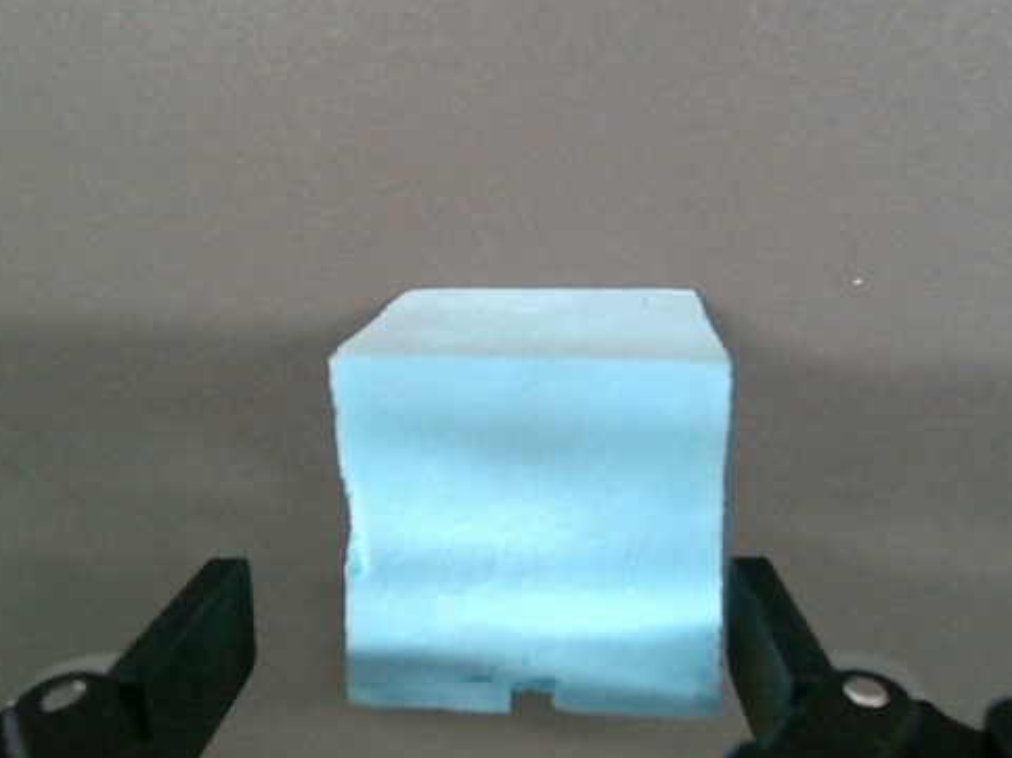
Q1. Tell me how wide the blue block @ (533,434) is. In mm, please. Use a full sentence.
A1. The breadth of the blue block @ (533,434) is about 58 millimeters.

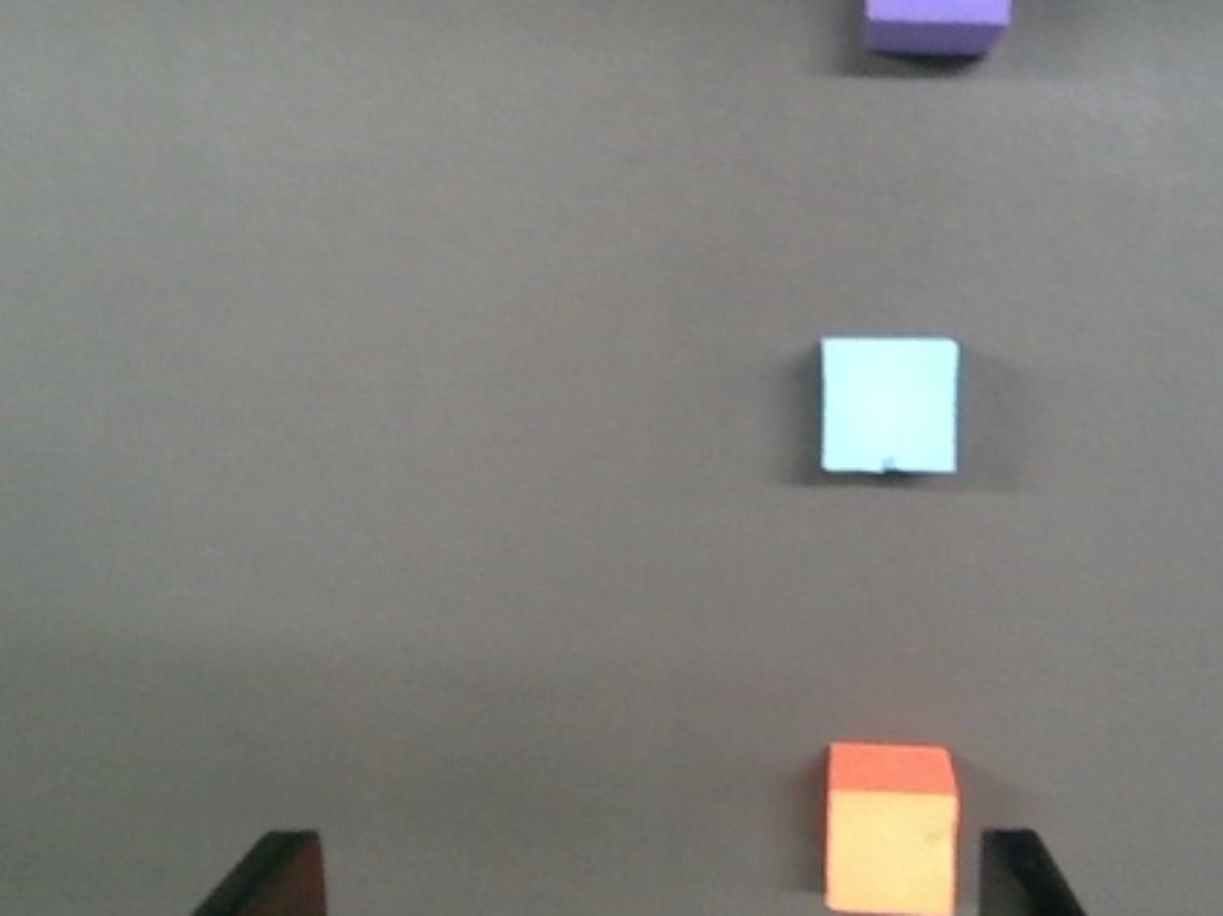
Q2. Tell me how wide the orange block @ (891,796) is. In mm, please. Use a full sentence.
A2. The breadth of the orange block @ (891,796) is about 60 millimeters.

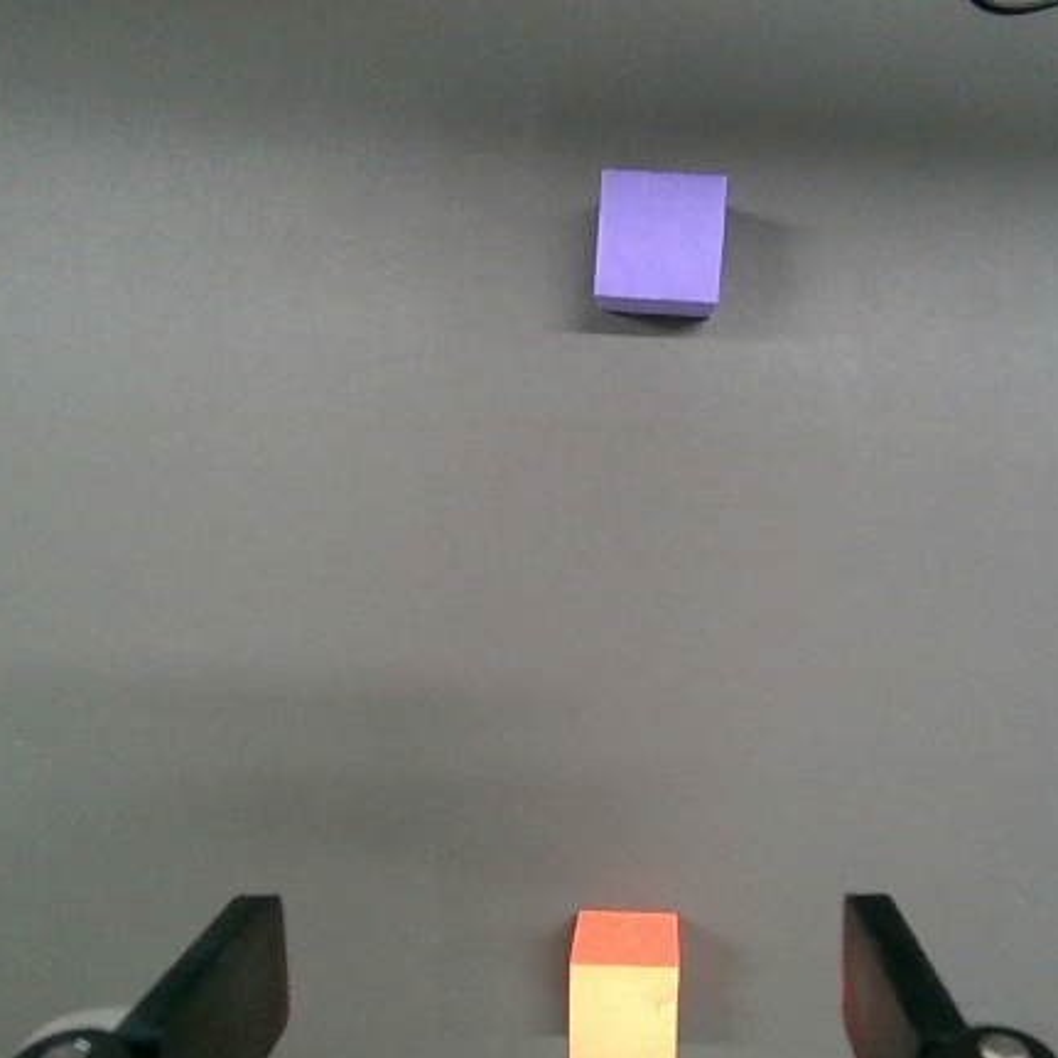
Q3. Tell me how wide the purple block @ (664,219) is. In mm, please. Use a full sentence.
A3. The breadth of the purple block @ (664,219) is about 61 millimeters.

